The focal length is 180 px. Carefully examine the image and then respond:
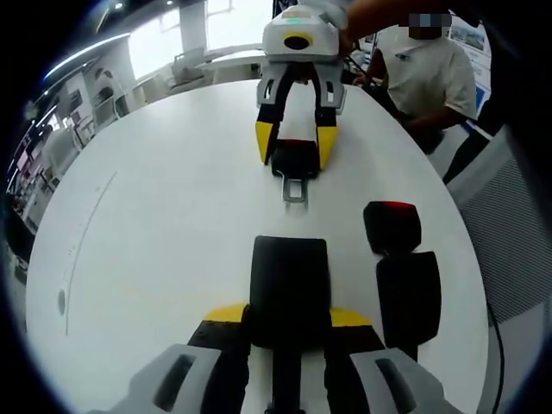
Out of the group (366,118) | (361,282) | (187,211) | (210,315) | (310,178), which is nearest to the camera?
(210,315)

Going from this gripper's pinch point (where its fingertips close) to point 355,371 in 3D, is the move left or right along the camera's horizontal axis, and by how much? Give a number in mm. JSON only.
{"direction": "right", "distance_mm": 22}

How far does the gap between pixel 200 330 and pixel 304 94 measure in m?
0.47

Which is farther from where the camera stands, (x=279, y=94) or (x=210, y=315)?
(x=279, y=94)

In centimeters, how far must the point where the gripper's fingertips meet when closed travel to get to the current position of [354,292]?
5.5

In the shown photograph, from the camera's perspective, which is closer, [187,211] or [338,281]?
[338,281]

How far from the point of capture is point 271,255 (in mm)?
111

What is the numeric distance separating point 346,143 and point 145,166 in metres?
0.31

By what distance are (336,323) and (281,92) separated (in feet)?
0.76

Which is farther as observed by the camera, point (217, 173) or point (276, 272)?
point (217, 173)

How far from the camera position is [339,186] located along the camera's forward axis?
0.628ft

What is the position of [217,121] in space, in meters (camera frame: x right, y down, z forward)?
(-0.121, -0.185, 0.280)

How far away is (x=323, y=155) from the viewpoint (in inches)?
7.31

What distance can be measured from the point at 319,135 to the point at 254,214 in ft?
0.35

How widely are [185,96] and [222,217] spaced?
53.3cm

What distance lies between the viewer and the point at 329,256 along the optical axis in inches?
5.84

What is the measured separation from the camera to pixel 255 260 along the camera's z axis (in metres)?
0.11

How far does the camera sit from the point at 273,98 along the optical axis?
6.87 inches

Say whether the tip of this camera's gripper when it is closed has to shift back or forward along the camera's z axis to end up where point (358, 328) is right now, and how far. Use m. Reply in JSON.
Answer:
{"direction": "back", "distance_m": 0.038}

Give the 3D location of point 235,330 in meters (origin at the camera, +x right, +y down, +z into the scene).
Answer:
(-0.024, 0.053, 0.077)

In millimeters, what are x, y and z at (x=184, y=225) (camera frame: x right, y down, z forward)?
(-99, 2, 162)

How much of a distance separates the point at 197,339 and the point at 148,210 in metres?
0.17

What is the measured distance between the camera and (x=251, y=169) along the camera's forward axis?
203 millimetres

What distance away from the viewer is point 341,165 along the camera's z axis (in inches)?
8.35

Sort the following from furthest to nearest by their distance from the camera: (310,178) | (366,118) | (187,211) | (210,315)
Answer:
(366,118)
(310,178)
(187,211)
(210,315)

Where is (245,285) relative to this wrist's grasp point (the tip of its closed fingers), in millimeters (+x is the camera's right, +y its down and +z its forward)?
(-34, -11, 19)

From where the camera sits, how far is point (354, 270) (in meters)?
0.14
